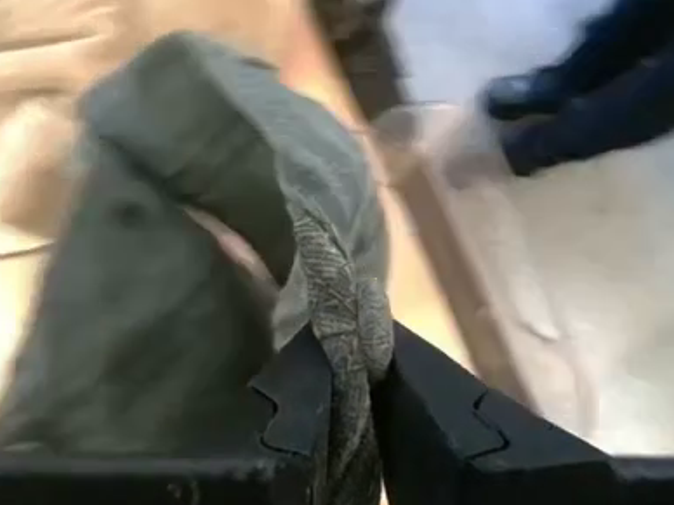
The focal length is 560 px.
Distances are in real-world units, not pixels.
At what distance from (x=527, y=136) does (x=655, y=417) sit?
69.1 centimetres

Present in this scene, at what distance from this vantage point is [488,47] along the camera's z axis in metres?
1.293

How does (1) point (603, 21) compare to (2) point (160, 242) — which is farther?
(1) point (603, 21)

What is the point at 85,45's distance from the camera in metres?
0.278

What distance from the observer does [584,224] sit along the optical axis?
1.296 metres

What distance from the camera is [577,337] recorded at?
126.8 cm

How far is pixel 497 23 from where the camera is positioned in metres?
1.302

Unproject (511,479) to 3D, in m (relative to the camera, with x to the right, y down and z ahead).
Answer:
(0.015, 0.020, 0.051)

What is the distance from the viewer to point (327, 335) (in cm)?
8.8

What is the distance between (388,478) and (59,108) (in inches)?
10.68

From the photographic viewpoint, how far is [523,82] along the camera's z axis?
48.79 inches

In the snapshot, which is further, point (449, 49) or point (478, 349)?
point (449, 49)

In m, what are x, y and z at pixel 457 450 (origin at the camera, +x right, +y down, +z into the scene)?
(0.013, 0.021, 0.062)

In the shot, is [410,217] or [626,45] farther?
[626,45]

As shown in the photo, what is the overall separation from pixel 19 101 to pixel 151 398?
0.727 ft

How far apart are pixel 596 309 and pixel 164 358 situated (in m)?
1.299

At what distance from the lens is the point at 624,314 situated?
4.246 feet

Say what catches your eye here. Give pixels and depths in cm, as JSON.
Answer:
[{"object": "soft cloth cap", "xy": [172, 261], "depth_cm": 14.6}]
